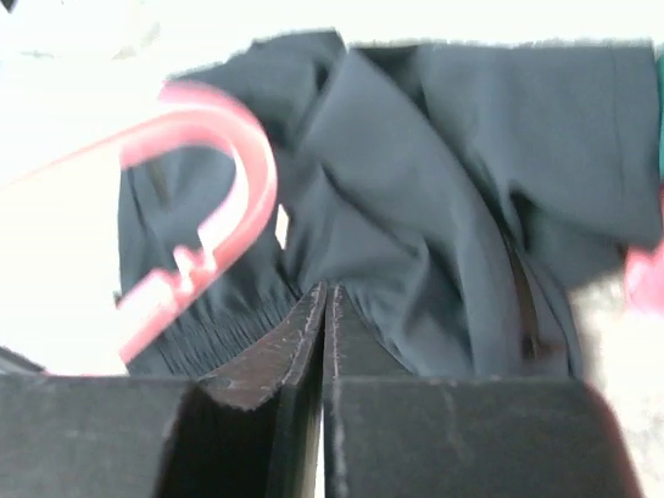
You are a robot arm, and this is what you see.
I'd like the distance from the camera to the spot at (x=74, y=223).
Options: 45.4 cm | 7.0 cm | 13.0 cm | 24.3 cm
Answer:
45.4 cm
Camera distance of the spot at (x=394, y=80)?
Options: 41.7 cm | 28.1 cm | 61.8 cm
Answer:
28.1 cm
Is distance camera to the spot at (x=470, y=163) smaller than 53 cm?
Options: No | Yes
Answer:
Yes
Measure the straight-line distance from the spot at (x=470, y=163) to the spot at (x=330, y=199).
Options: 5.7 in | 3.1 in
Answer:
3.1 in
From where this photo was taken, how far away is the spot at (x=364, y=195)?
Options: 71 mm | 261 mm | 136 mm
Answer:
261 mm
